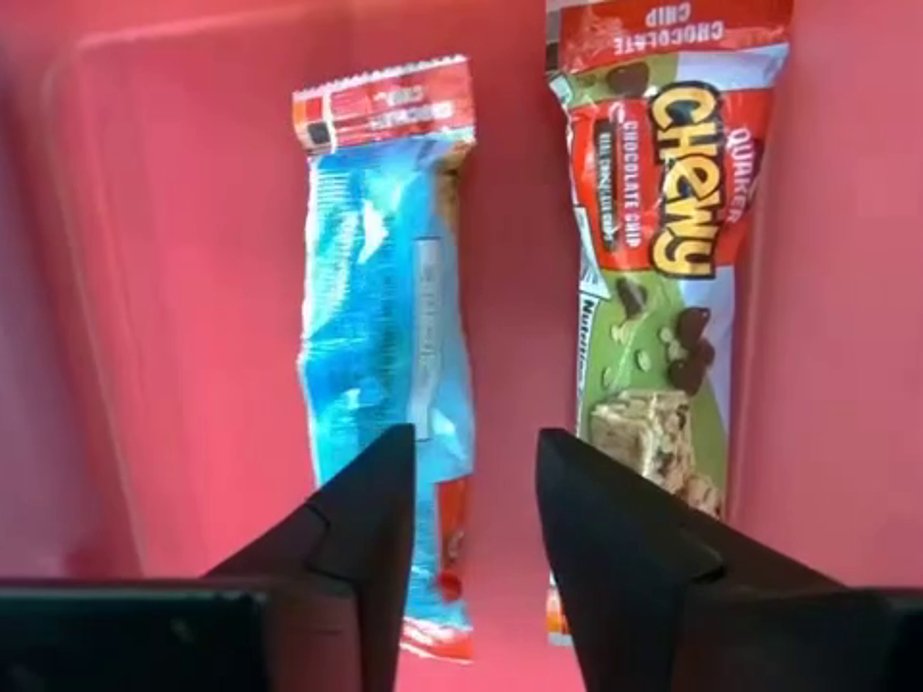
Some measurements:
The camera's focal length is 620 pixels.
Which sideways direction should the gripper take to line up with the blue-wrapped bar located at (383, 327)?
Left.
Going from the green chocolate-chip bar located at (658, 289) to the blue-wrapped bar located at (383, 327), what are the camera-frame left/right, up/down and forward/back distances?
2.0 inches left; 0.3 inches down; 0.2 inches forward.
